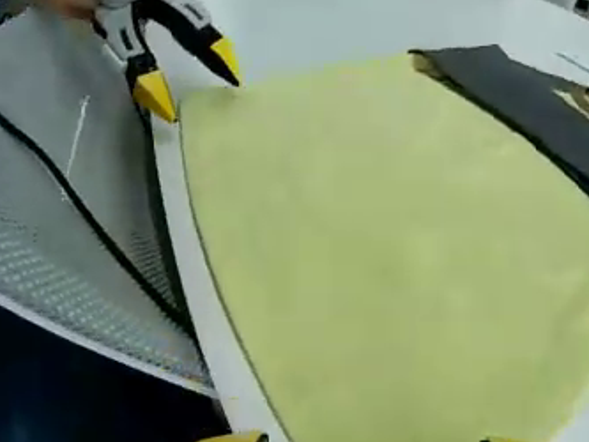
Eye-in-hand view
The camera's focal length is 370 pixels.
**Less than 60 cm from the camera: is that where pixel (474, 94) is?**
Yep

